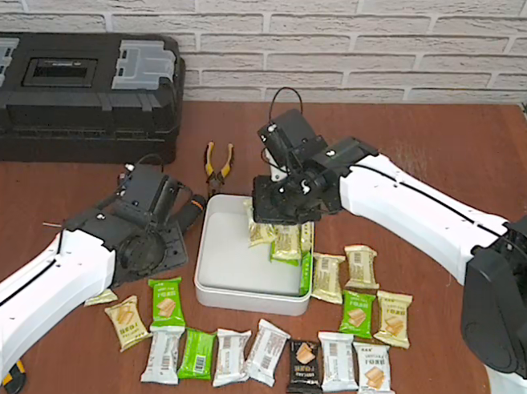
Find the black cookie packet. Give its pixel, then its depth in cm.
(305, 358), 87.5 cm
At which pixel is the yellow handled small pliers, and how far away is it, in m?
(214, 184), 1.092 m
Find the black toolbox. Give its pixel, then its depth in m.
(91, 98), 1.007 m
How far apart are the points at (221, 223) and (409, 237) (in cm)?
48.3
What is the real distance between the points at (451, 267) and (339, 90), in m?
0.728
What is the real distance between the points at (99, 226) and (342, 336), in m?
0.470
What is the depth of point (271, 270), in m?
0.986
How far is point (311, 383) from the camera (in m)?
0.858
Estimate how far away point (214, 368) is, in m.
0.869
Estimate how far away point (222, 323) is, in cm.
93.1
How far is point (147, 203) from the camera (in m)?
0.686
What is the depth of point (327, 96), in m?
1.259
